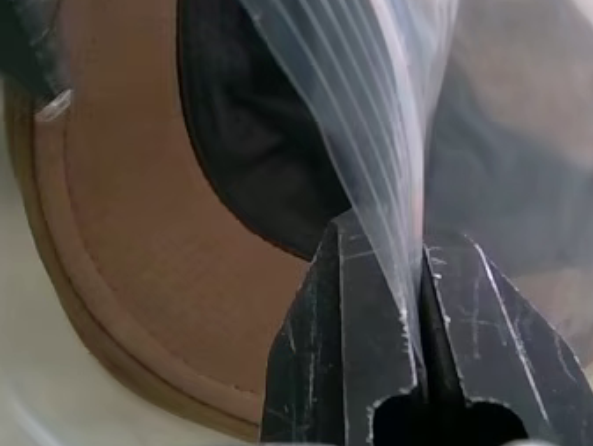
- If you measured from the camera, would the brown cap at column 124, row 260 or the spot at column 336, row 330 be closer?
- The nearer one is the spot at column 336, row 330.
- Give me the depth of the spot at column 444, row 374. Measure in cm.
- The depth is 6.6 centimetres.
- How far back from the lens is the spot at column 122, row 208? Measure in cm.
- Close to 16.4 centimetres.
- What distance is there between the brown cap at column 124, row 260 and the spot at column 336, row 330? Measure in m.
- approx 0.100 metres
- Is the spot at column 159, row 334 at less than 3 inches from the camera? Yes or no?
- no
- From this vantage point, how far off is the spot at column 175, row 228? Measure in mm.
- 167 millimetres or so.
